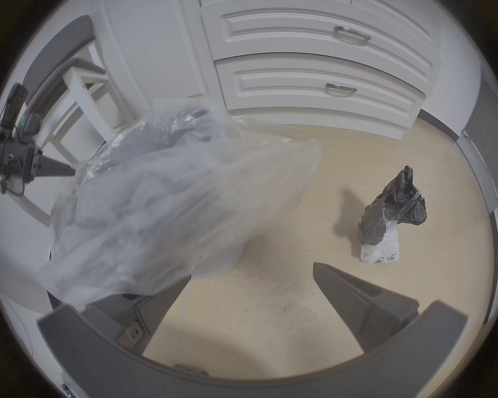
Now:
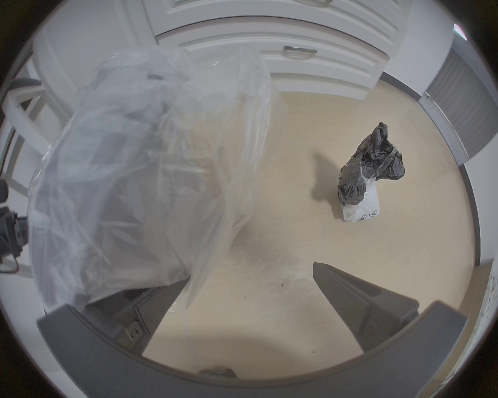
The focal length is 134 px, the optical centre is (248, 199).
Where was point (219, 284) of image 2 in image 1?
[226, 291]
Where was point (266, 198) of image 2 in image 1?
[289, 223]
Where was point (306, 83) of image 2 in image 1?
[345, 119]
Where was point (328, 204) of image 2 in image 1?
[348, 240]
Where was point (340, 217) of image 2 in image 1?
[357, 255]
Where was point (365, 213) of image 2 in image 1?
[382, 255]
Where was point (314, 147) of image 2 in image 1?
[344, 183]
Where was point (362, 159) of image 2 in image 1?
[385, 201]
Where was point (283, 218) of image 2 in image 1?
[301, 245]
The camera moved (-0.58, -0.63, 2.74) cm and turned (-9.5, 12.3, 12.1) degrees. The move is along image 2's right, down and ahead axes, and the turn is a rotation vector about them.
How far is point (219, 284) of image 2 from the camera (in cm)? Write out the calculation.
In image 1: (226, 291)
Lens distortion: too large to triangulate
Depth by eye ≈ 23.1 cm
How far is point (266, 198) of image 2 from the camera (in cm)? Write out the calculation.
In image 1: (289, 223)
Lens distortion: small
Without the rotation = (289, 223) rotated by (9.5, -12.3, -12.1) degrees = (260, 194)
Shift in x = 260 − 266 = -6 px, too small to triangulate
Depth by eye ≈ 28.6 cm
